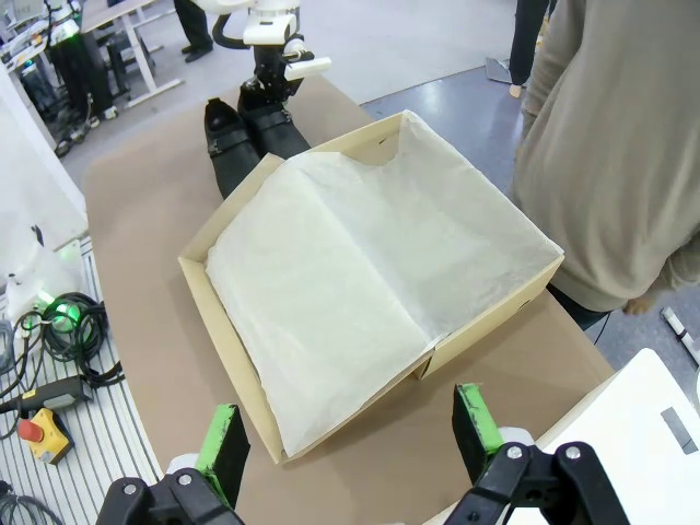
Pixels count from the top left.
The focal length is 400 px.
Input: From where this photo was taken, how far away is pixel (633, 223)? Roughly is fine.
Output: ~39 cm
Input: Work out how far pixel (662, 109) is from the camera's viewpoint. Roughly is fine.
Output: ~29 cm
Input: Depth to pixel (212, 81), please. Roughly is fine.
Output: ~215 cm
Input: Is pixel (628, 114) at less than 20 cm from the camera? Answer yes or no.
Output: no
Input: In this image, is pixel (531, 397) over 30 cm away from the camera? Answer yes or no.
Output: yes
